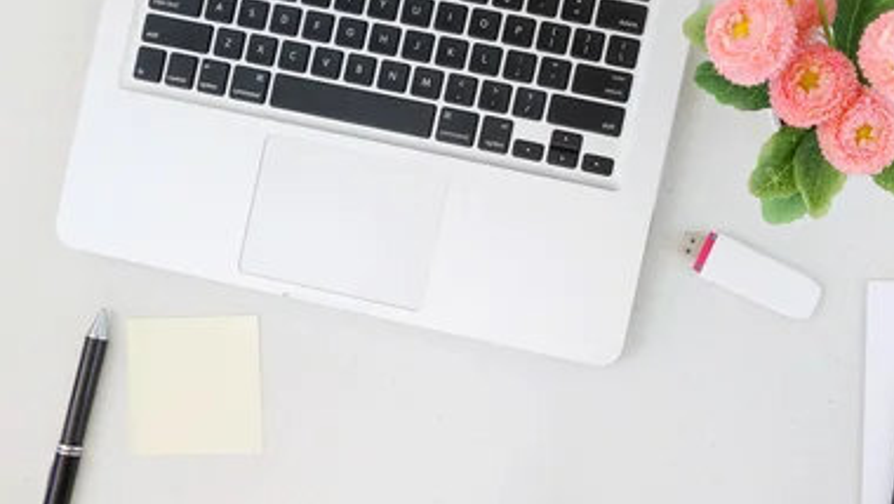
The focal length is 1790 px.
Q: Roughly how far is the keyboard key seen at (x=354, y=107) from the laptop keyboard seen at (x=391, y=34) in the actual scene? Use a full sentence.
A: The distance from the keyboard key seen at (x=354, y=107) to the laptop keyboard seen at (x=391, y=34) is 4.5 cm.
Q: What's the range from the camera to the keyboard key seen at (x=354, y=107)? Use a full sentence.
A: The camera sees the keyboard key seen at (x=354, y=107) at a depth of 98.2 cm.
